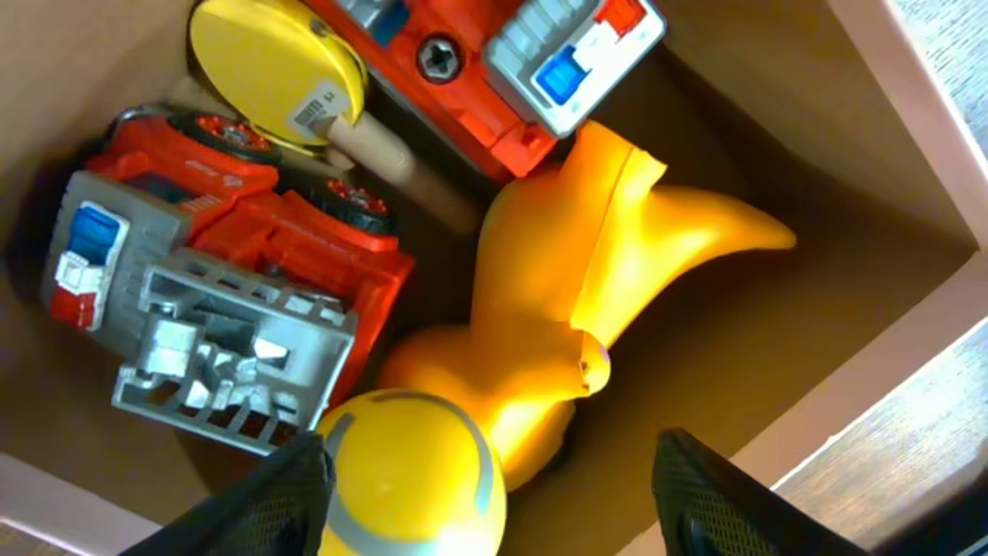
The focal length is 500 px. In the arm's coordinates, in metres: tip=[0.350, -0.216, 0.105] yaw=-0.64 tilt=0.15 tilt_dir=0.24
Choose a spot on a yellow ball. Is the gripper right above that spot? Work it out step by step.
Yellow ball: at (417, 502)
Spot straight below the gripper: (472, 320)
Gap right in the picture ≈ -0.015 m
Gap up in the picture ≈ -0.021 m
Picture right, in the arm's axes = (cos(yaw), sin(yaw)) = (cos(-0.64), sin(-0.64)) = (0.802, -0.597)
Picture up, in the arm's axes = (-sin(yaw), cos(yaw)) = (0.597, 0.802)
Move = gap right × picture right + gap up × picture up = -0.015 × (0.802, -0.597) + (-0.021) × (0.597, 0.802) = (-0.025, -0.008) m
New position = tip + move = (0.350, -0.216) + (-0.025, -0.008) = (0.325, -0.224) m
Distance to move = √((-0.025)² + (-0.008)²) = 0.026 m
Lined up (within 0.02 m)? 0.026 ≥ 0.02, so no
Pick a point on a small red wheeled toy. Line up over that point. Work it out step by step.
Small red wheeled toy: at (227, 272)
Spot straight below the gripper: (472, 320)
Gap right in the picture ≈ -0.057 m
Gap up in the picture ≈ 0.026 m
Picture right, in the arm's axes = (cos(yaw), sin(yaw)) = (cos(-0.64), sin(-0.64)) = (0.802, -0.597)
Picture up, in the arm's axes = (-sin(yaw), cos(yaw)) = (0.597, 0.802)
Move = gap right × picture right + gap up × picture up = -0.057 × (0.802, -0.597) + 0.026 × (0.597, 0.802) = (-0.030, 0.055) m
New position = tip + move = (0.350, -0.216) + (-0.030, 0.055) = (0.320, -0.161) m
Distance to move = √((-0.030)² + 0.055²) = 0.063 m
Already lined up (within 0.02 m)? 0.063 ≥ 0.02, so no
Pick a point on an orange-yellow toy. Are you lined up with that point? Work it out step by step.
Orange-yellow toy: at (592, 237)
Spot straight below the gripper: (472, 320)
Gap right in the picture ≈ 0.033 m
Gap up in the picture ≈ 0.028 m
Picture right, in the arm's axes = (cos(yaw), sin(yaw)) = (cos(-0.64), sin(-0.64)) = (0.802, -0.597)
Picture up, in the arm's axes = (-sin(yaw), cos(yaw)) = (0.597, 0.802)
Move = gap right × picture right + gap up × picture up = 0.033 × (0.802, -0.597) + 0.028 × (0.597, 0.802) = (0.043, 0.003) m
New position = tip + move = (0.350, -0.216) + (0.043, 0.003) = (0.393, -0.213) m
Distance to move = √(0.043² + 0.003²) = 0.043 m
Lined up (within 0.02 m)? 0.043 ≥ 0.02, so no
